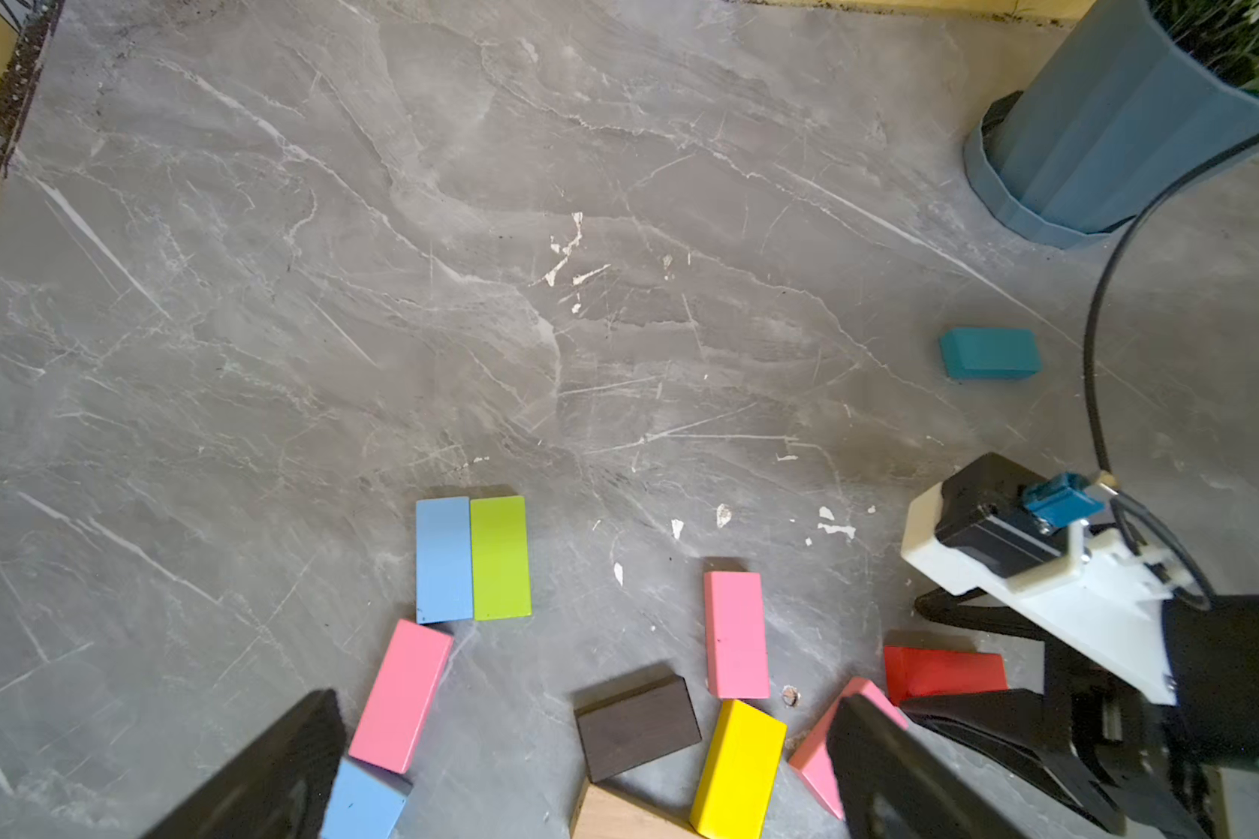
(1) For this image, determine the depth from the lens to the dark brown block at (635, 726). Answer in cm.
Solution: ~25.5 centimetres
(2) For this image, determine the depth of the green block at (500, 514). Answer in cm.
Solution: ~27.8 centimetres
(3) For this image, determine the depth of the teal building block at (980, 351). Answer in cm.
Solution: ~34.2 centimetres
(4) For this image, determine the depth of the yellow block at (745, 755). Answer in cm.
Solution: ~25.6 centimetres
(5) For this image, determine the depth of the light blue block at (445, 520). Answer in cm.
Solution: ~27.4 centimetres
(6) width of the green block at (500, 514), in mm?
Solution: ~30 millimetres
